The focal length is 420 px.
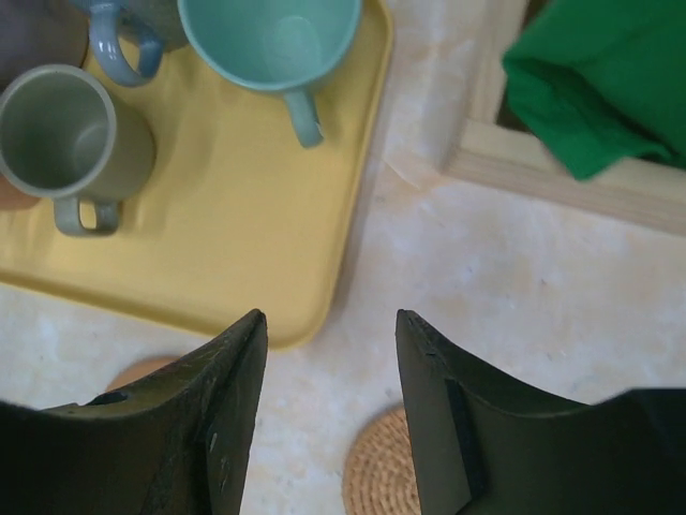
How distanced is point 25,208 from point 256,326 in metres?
0.22

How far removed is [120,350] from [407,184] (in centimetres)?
20.0

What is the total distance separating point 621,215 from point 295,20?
0.704ft

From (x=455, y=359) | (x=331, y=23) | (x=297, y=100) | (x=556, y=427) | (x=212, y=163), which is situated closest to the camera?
(x=556, y=427)

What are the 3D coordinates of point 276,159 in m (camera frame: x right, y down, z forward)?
(-0.040, -0.061, 0.250)

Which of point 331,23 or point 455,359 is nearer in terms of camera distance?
point 455,359

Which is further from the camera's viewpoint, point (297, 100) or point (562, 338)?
point (562, 338)

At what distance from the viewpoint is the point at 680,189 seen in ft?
0.61

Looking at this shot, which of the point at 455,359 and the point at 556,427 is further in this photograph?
the point at 455,359

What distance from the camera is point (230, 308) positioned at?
0.814ft

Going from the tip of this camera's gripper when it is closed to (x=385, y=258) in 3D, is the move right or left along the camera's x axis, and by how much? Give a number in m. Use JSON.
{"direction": "right", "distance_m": 0.028}

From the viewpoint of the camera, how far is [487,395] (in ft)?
0.25

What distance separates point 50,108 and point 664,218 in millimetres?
325

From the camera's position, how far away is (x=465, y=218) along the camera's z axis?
24.3 centimetres

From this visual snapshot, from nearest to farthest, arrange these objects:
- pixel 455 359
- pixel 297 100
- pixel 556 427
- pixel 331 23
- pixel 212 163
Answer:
pixel 556 427, pixel 455 359, pixel 297 100, pixel 331 23, pixel 212 163

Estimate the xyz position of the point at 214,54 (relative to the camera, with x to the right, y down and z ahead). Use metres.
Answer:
(-0.063, -0.101, 0.204)

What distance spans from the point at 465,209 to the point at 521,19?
9.7 cm

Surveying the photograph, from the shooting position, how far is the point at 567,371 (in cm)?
23.4

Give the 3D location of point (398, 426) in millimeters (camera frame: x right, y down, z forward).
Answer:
(31, 92, 234)

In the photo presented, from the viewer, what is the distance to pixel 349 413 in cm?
24.2

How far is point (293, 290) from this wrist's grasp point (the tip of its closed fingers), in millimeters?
100

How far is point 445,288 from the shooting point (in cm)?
24.2

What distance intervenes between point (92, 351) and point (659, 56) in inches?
12.07

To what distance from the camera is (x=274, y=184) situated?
0.820 feet

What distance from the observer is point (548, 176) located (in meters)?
0.20

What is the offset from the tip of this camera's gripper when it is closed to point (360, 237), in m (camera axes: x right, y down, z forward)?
(0.014, -0.034, 0.098)

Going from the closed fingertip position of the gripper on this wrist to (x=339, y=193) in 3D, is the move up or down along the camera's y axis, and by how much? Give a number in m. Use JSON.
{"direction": "up", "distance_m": 0.060}
